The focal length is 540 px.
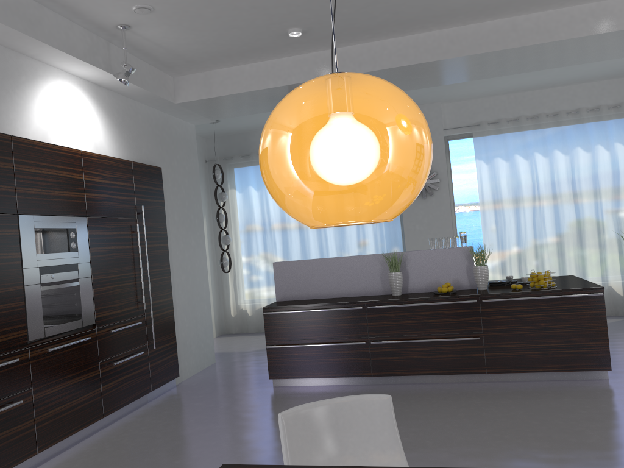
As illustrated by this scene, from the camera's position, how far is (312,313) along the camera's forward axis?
5573 millimetres

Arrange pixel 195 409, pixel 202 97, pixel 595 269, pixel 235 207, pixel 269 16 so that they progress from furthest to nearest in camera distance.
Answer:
pixel 235 207 > pixel 595 269 > pixel 202 97 > pixel 195 409 > pixel 269 16

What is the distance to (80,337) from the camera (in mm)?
4604

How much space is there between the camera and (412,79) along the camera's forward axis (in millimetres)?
6030

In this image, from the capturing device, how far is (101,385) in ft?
15.8

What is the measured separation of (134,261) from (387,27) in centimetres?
342

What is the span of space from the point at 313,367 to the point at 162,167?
2889 mm

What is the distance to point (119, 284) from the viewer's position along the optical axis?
520 cm

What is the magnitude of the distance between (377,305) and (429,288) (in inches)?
27.4

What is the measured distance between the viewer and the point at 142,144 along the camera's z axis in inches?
235

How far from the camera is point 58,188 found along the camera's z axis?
4507 mm

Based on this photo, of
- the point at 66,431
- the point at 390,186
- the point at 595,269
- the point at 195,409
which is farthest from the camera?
the point at 595,269

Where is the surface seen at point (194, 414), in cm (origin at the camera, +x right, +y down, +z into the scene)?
(-109, 167, 502)

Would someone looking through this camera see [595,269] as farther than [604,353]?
Yes

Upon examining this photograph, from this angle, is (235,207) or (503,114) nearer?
(503,114)

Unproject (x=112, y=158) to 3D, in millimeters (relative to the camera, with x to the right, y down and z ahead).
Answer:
(-1951, -736, 5283)

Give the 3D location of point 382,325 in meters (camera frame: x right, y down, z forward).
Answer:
(0.71, 0.92, 5.40)

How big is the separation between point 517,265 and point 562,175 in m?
1.50

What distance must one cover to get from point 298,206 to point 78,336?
4150 mm

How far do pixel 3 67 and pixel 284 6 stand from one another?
226cm

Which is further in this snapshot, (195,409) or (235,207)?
(235,207)

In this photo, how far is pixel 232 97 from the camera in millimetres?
6120

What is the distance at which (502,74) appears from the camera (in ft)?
20.2
